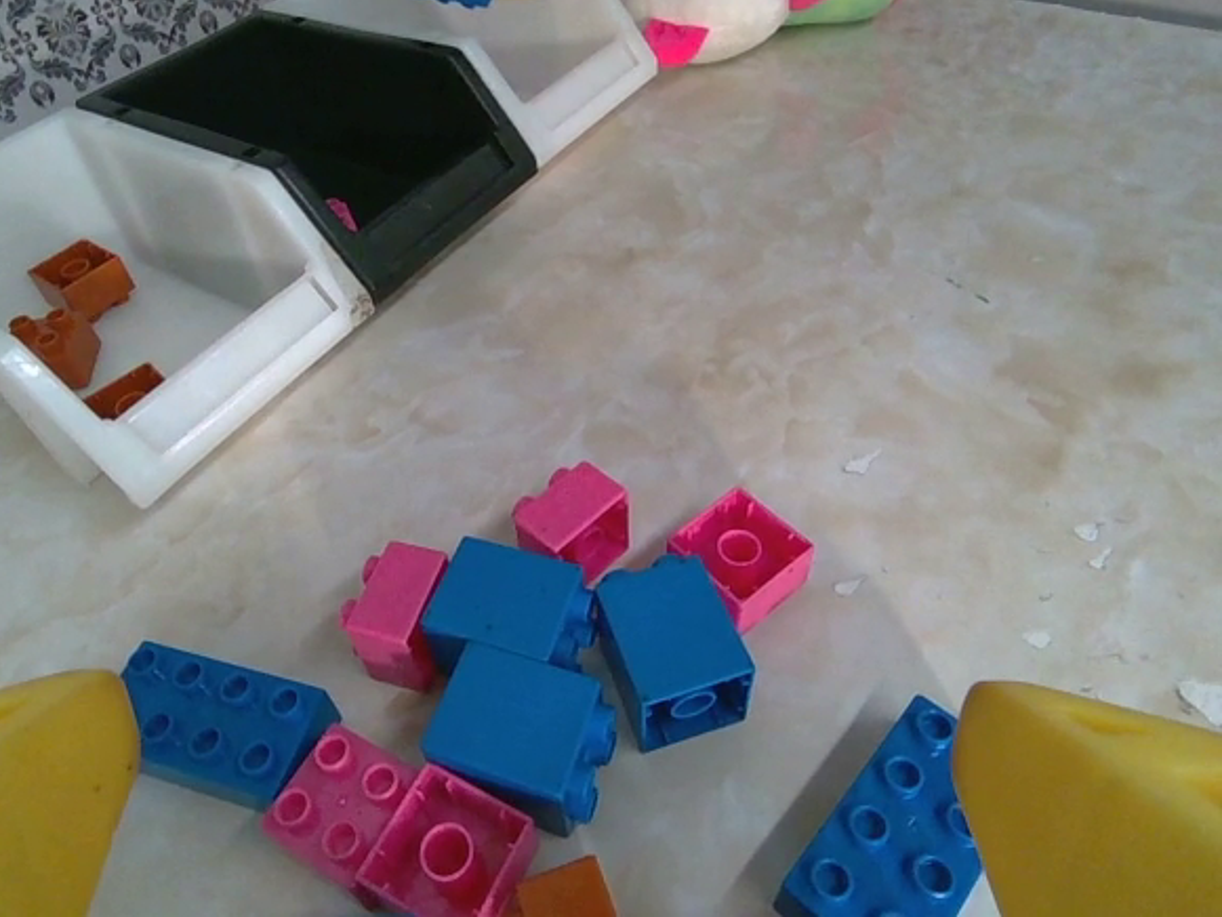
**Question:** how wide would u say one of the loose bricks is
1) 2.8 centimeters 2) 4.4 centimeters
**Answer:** 2) 4.4 centimeters

